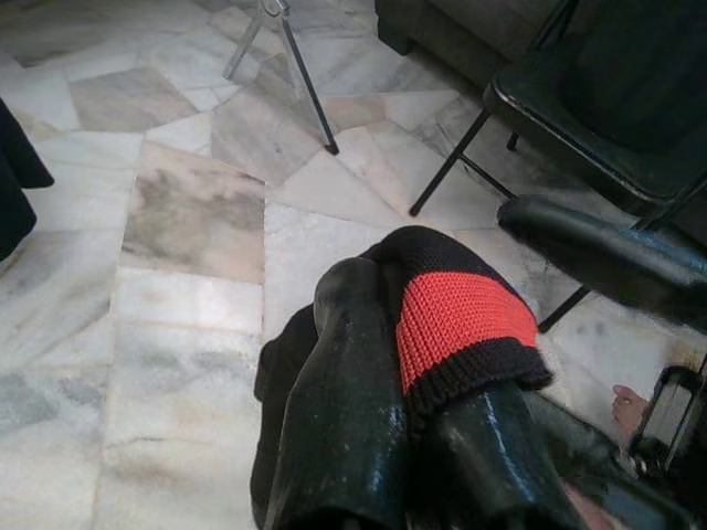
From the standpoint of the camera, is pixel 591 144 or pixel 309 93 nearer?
pixel 591 144

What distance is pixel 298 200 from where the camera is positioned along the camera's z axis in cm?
107.4

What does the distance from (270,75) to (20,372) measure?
3.170ft

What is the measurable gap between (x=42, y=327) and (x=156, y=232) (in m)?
0.281

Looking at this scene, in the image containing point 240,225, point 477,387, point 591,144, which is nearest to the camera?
point 477,387

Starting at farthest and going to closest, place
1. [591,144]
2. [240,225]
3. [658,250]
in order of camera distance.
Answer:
[240,225]
[591,144]
[658,250]

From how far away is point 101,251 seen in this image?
0.926 m

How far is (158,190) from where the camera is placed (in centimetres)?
102.6

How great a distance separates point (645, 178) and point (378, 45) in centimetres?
99.7

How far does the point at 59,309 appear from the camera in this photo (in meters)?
0.851

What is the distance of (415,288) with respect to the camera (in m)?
0.073

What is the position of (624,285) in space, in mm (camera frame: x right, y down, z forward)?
(84, 4, 138)

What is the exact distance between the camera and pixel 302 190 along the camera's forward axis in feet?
3.578

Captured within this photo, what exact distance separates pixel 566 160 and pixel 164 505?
89.4 cm

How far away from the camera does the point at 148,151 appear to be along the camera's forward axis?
3.539ft

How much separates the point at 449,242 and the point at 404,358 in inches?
1.41

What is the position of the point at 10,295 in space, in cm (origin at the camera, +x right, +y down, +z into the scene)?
(-67.0, 4.4, 85.0)

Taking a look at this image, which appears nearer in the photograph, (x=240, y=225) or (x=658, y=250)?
(x=658, y=250)

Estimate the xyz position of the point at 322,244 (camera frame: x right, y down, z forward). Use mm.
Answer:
(-78, -62, 1020)

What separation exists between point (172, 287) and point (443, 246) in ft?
3.002

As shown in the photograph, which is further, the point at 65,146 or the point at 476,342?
the point at 65,146

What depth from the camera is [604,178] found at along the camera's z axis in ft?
2.390

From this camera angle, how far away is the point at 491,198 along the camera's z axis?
117.7 cm
